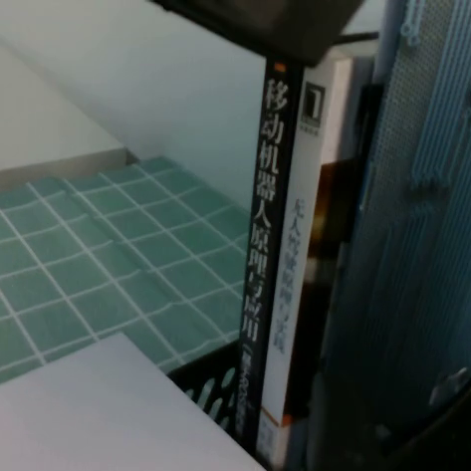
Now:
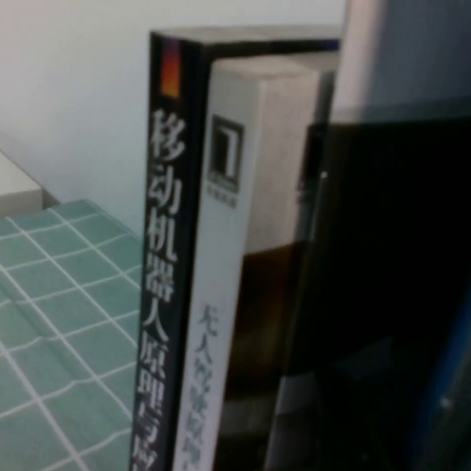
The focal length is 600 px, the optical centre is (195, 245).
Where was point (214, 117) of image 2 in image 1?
[307, 83]
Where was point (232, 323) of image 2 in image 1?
[314, 208]
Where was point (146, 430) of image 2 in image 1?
[254, 290]
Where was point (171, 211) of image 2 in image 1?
[276, 142]
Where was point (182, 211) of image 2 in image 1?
[283, 141]
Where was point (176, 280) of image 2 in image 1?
[277, 186]
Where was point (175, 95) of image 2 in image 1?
[282, 70]
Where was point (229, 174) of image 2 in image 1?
[314, 116]
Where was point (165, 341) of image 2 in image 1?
[269, 227]
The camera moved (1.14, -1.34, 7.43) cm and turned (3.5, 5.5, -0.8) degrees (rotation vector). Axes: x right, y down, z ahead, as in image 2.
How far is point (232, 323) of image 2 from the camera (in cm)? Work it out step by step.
In image 1: (314, 208)
Lens distortion: small
Without the rotation = (314, 208) rotated by (-3.5, -5.5, 0.8) degrees = (255, 246)
Disparity in y = 246 - 323 = -77 px
Pixels from centre = 246 - 245 = 1 px
Depth = (focal length × move down - pixels from centre × move ahead) / disparity = (600 × (-1.34) - 1 × 7.43) / (-77) = (-804 - 7.43) / (-77) = -811.43 / (-77) = 10.5 cm
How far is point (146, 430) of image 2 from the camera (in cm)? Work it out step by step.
In image 1: (254, 290)
Lens distortion: small
Without the rotation = (254, 290) rotated by (-3.5, -5.5, 0.8) degrees = (196, 327)
Disparity in y = 327 - 430 = -103 px
Pixels from centre = 327 - 245 = 82 px
Depth = (focal length × move down - pixels from centre × move ahead) / disparity = (600 × (-1.34) - 82 × 7.43) / (-103) = (-804 - 609.26) / (-103) = -1413.26 / (-103) = 13.7 cm
